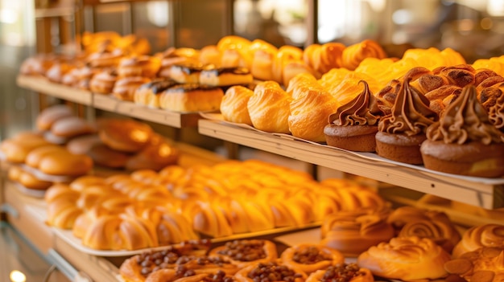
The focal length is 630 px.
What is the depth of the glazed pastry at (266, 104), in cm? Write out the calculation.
Endpoints: (269, 81), (269, 132)
Real size ≈ 17.2 cm
Size in the image = 132 - 81 = 51 px
Depth = focal length * real size / size in the image = 630 * 17.2 / 51 = 212.5 cm
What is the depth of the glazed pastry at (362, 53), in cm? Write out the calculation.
Endpoints: (341, 62), (381, 46)
Real size ≈ 17.2 cm
Size in the image = sqrt((381 - 341)^2 + (62 - 46)^2) = 43 px
Depth = focal length * real size / size in the image = 630 * 17.2 / 43 = 252.0 cm
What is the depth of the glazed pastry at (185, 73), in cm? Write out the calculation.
Endpoints: (169, 70), (199, 77)
Real size ≈ 14.0 cm
Size in the image = sqrt((199 - 169)^2 + (77 - 70)^2) = 31 px
Depth = focal length * real size / size in the image = 630 * 14.0 / 31 = 284.5 cm
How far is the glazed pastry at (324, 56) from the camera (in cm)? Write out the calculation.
Endpoints: (303, 58), (341, 58)
Real size ≈ 15.7 cm
Size in the image = 341 - 303 = 38 px
Depth = focal length * real size / size in the image = 630 * 15.7 / 38 = 260.3 cm
